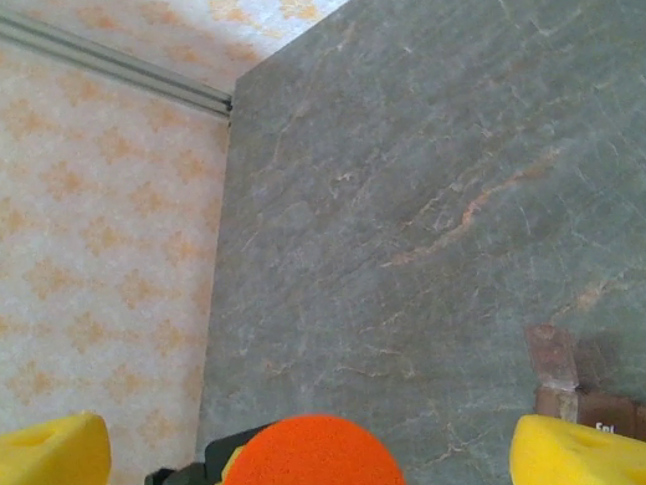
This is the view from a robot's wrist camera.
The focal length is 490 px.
Measured from the camera, the containers at (603,412) is 10.7 inches away.
The segment joining the point at (508,117) and the containers at (603,412) has a length of 8.7 inches.
Of the two, the point at (508,117) and the point at (22,162), the one nearest the camera is the point at (508,117).
In the depth comparison of the point at (163,98) and the point at (532,455), the closer one is the point at (532,455).
